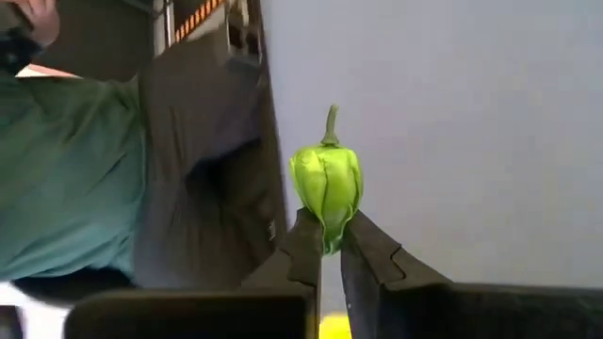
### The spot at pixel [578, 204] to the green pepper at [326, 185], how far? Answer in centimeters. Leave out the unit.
16.5

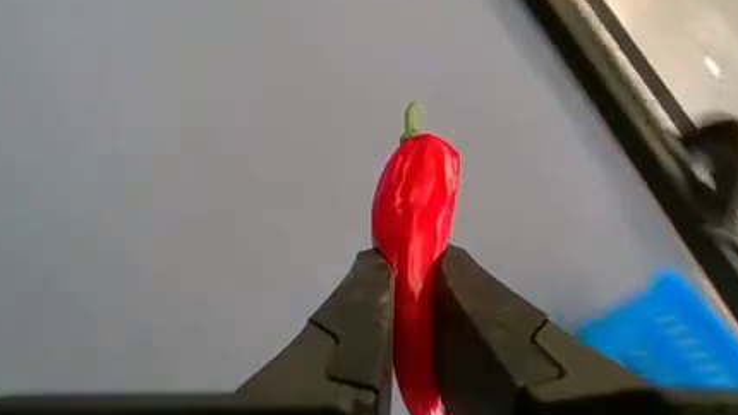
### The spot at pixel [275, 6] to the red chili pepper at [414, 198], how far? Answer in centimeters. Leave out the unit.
21.4

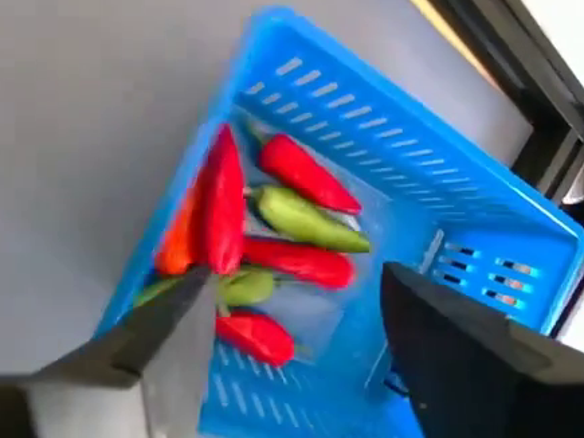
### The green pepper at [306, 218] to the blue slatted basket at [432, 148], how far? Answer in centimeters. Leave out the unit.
5.3

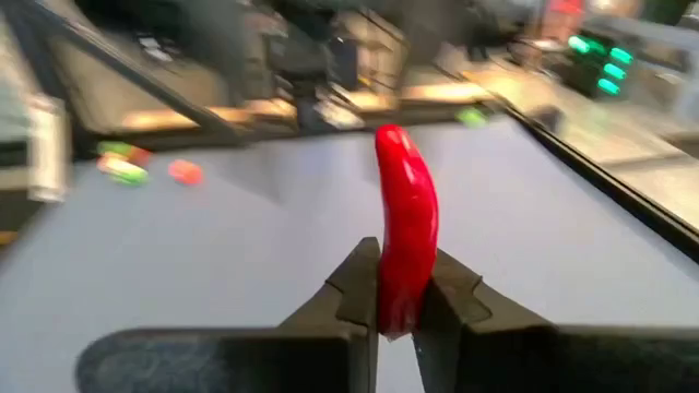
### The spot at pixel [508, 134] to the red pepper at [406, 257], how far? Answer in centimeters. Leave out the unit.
59.1

